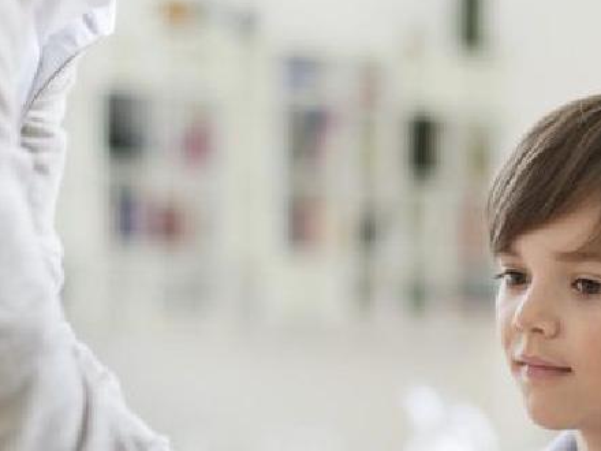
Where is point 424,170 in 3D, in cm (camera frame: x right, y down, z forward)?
(46, -20, 592)

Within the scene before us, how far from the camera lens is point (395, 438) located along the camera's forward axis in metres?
5.94

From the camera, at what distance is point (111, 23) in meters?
1.47

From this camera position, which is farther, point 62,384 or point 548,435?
point 548,435

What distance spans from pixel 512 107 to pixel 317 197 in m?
1.00

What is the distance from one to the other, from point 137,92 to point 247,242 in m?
0.65

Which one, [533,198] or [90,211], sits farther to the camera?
[90,211]

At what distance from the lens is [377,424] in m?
5.93

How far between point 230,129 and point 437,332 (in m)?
1.18

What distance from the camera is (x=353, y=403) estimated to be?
589 centimetres

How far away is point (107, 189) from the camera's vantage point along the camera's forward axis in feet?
17.6

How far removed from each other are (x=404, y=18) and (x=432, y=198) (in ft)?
2.32

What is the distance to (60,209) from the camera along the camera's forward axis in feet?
17.4

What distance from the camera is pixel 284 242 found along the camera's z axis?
5658 millimetres

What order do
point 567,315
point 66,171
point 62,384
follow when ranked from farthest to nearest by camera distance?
point 66,171 > point 567,315 > point 62,384

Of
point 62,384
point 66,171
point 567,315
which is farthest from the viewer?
point 66,171

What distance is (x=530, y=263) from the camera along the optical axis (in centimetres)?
139

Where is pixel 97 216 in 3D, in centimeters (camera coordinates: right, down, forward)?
(-67, -3, 532)

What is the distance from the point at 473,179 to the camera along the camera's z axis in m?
6.04

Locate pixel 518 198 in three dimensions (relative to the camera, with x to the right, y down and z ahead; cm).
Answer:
(19, -2, 139)

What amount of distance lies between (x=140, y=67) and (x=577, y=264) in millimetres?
4193

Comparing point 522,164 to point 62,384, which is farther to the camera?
point 522,164

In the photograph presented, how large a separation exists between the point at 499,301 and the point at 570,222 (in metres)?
0.12
